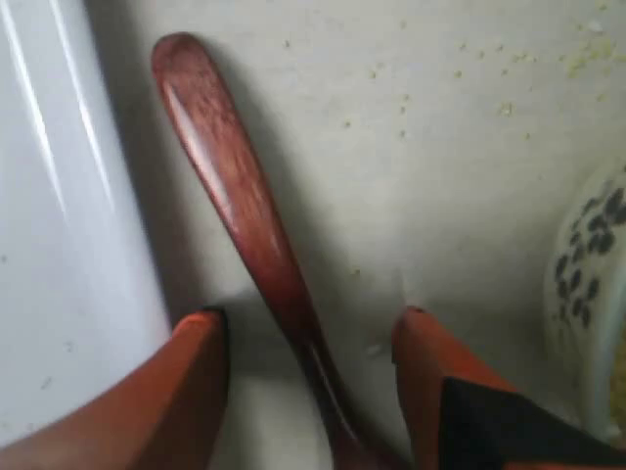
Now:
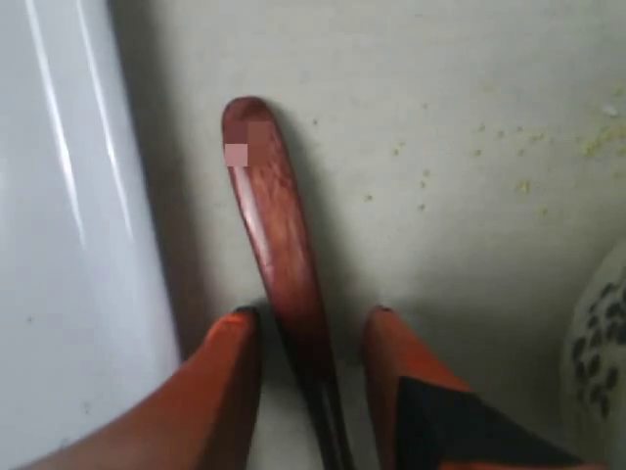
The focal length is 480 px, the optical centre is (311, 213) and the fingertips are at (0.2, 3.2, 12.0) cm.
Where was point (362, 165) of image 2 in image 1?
[338, 90]
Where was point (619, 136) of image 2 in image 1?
[604, 54]
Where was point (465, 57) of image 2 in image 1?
out of view
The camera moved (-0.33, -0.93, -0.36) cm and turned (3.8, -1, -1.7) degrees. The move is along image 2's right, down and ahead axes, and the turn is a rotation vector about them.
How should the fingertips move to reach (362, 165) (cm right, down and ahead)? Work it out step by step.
Same point in image 1: (338, 90)
Lens distortion: small
Without the rotation = (338, 90) rotated by (-3.8, 1, 1.7) degrees = (349, 124)
Disparity in y = 124 − 165 = -41 px
Pixels from centre = 124 − 213 = -89 px
Depth = (focal length × move down − pixels from centre × move ahead) / disparity = (480 × (-0.93) − (-89) × (-0.36)) / (-41) = (-446.4 − 32.04) / (-41) = -478.44 / (-41) = 11.7 cm
Right of the camera = (x − centre x) × depth / focal length = (362 − 311) × 11.7 / 480 = 1.2 cm
Down from the camera = (y − centre y) × depth / focal length = (165 − 213) × 11.7 / 480 = -1.2 cm
Offset = (right, down, depth) − fingertips = (1.2, -1.2, 11.7) − (0.2, 3.2, 12.0) = (1.0, -4.4, -0.3) cm
Between the fingers? no
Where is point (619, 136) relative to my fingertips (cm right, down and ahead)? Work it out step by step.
Same point in image 1: (604, 54)
Lens distortion: small
Without the rotation = (604, 54) rotated by (-3.8, 1, 1.7) degrees = (614, 96)
Disparity in y = 96 − 136 = -40 px
Pixels from centre = 96 − 213 = -117 px
Depth = (focal length × move down − pixels from centre × move ahead) / disparity = (480 × (-0.93) − (-117) × (-0.36)) / (-40) = (-446.4 − 42.12) / (-40) = -488.52 / (-40) = 12.2 cm
Right of the camera = (x − centre x) × depth / focal length = (619 − 311) × 12.2 / 480 = 7.8 cm
Down from the camera = (y − centre y) × depth / focal length = (136 − 213) × 12.2 / 480 = -2.0 cm
Offset = (right, down, depth) − fingertips = (7.8, -2.0, 12.2) − (0.2, 3.2, 12.0) = (7.6, -5.2, 0.2) cm
Between the fingers? no
